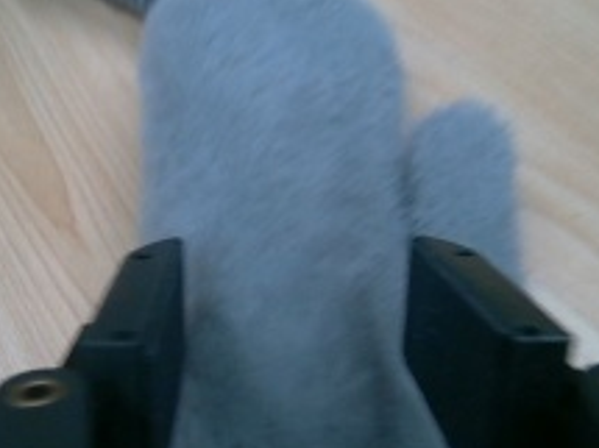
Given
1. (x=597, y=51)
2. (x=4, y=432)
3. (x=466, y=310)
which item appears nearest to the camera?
(x=4, y=432)

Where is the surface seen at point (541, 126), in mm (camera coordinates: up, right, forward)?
(30, 74, 194)

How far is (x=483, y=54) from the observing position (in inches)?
8.28

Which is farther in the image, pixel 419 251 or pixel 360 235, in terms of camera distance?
pixel 360 235

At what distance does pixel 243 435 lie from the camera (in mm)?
107

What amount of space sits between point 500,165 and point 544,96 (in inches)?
2.20

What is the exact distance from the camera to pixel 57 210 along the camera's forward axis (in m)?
0.170

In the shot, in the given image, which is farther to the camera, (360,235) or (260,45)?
(260,45)

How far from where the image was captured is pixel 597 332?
159 millimetres

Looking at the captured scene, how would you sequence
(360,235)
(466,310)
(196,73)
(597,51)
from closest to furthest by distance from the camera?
1. (466,310)
2. (360,235)
3. (196,73)
4. (597,51)

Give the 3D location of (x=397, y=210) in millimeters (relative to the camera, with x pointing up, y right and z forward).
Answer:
(3, 23, 149)

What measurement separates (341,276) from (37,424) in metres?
0.080

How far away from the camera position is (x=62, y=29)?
0.210 meters

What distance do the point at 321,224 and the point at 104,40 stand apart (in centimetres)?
12.1

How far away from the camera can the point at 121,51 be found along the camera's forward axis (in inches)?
8.07

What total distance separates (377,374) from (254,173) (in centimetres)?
5.4

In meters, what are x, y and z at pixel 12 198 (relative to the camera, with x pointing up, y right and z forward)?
(0.007, -0.085, 0.172)

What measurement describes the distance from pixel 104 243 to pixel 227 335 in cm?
6.4

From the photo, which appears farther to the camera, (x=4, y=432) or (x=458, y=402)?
(x=458, y=402)

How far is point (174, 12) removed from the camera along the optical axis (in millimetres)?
167

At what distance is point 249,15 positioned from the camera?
16.8 cm

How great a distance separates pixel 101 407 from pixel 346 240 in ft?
0.250

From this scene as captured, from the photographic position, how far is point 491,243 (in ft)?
0.473
